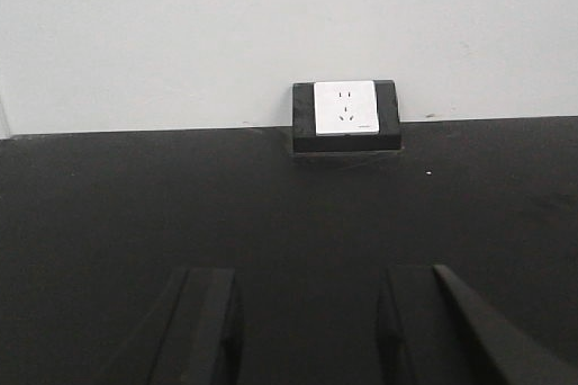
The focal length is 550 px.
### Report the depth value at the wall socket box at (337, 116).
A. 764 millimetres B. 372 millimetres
A.

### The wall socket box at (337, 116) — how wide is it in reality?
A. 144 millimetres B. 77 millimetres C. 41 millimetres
A.

